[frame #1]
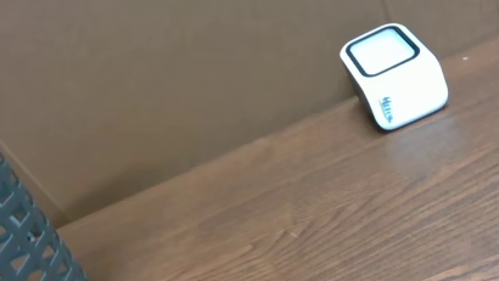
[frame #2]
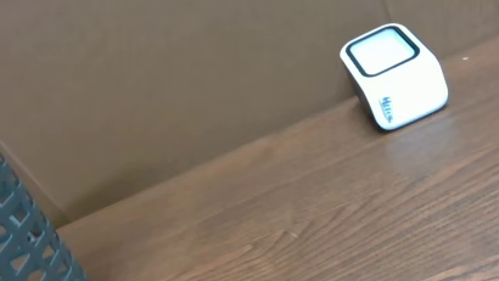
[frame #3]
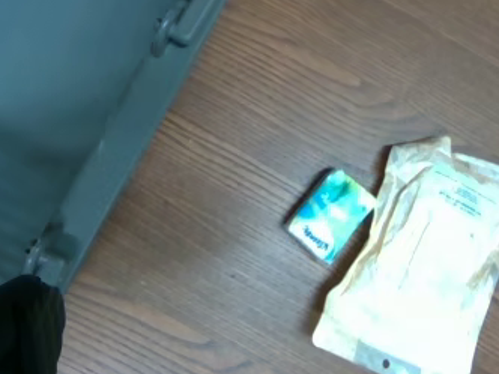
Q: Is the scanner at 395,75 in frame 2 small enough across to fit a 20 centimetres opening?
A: yes
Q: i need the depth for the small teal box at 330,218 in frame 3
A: Its depth is about 43.7 centimetres.
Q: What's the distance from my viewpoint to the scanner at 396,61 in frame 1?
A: 46.0 centimetres.
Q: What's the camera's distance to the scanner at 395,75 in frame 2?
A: The depth is 44.9 centimetres.
